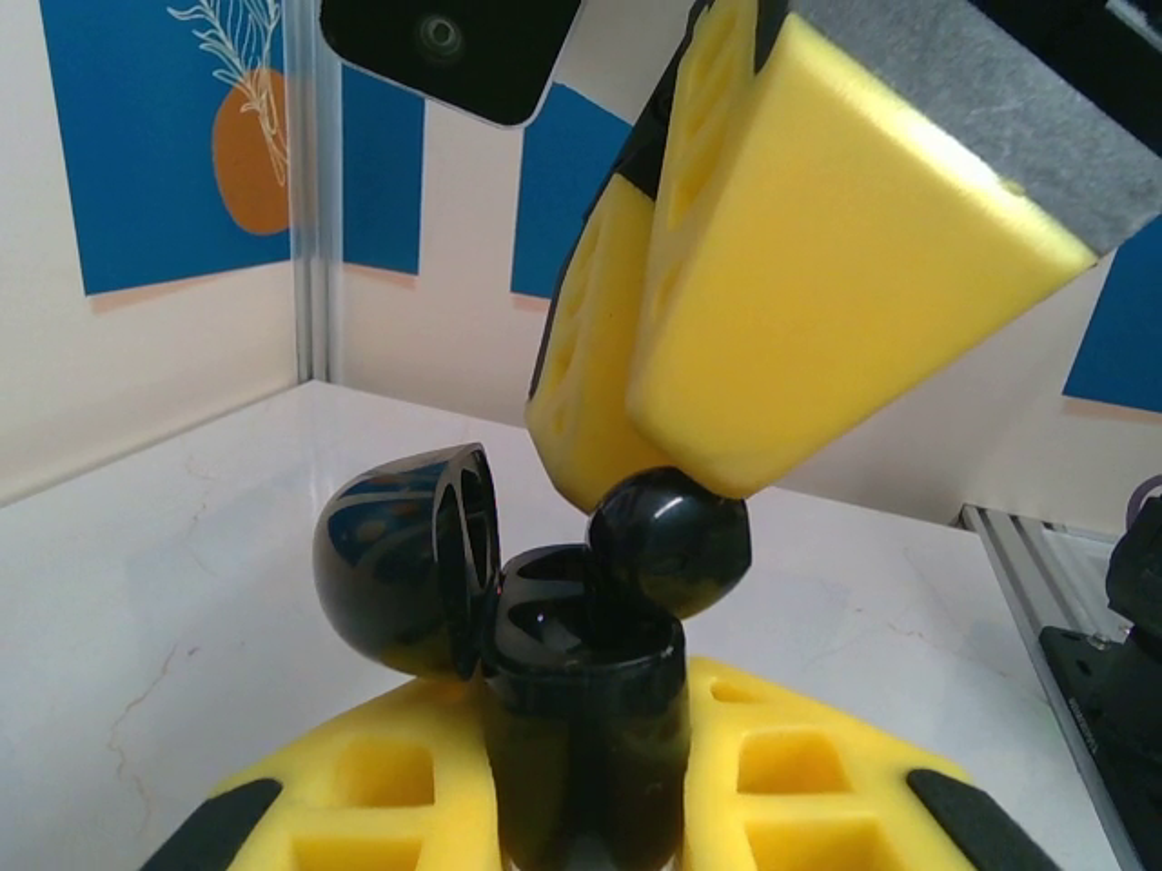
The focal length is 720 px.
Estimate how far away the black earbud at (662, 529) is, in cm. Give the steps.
True size ≈ 1.7 cm
Opposite edges: (607, 494), (740, 578)
Apparent size = √((740 − 607)² + (578 − 494)²) = 157 px
Distance from the camera = focal length × true size ÷ apparent size = 720 × 1.7 ÷ 157 = 7.8 cm
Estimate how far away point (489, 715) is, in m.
0.075
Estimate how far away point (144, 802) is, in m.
0.307
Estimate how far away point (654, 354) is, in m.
0.065
